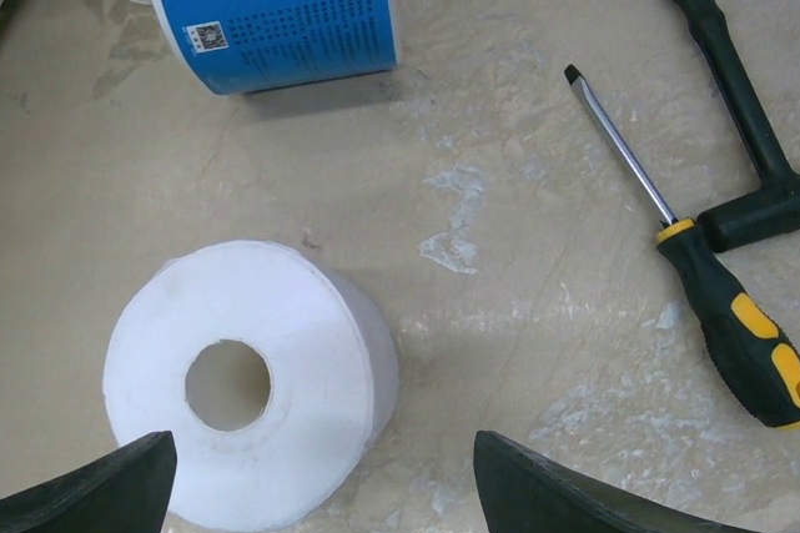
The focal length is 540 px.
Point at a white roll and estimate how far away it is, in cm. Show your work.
Location: (240, 296)
Edge pixels: (134, 297), (352, 469)
Size in pixels = √((352 - 134)² + (469 - 297)²) = 278 px
Real size ≈ 11.0 cm
Distance = focal length × real size / size in pixels = 540 × 11.0 / 278 = 21.4 cm
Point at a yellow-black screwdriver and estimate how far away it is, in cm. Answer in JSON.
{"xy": [754, 355], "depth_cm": 23.3}
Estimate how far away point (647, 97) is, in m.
0.277
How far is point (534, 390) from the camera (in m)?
0.278
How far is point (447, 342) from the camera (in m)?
0.290
